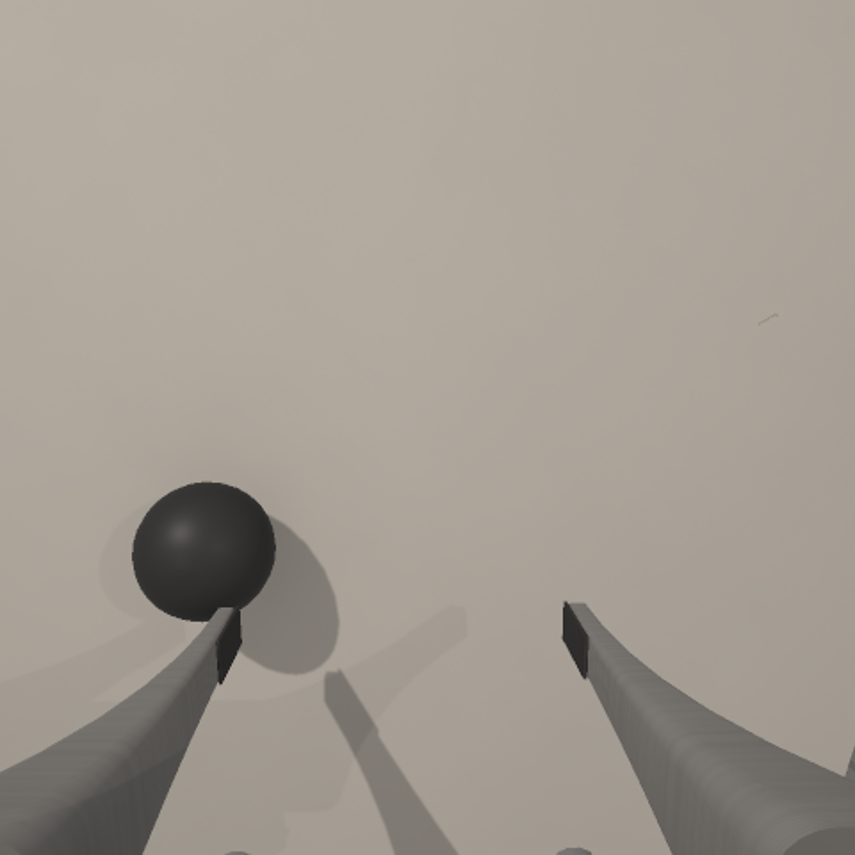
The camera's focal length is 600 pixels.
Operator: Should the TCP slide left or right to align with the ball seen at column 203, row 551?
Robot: left
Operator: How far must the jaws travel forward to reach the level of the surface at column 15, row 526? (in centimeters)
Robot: 3.4 cm
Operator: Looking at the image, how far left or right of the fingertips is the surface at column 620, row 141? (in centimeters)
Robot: 6.2 cm to the right
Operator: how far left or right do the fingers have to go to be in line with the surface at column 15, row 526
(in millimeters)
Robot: 115 mm to the left
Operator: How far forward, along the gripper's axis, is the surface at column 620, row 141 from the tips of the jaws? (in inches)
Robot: 1.7 in
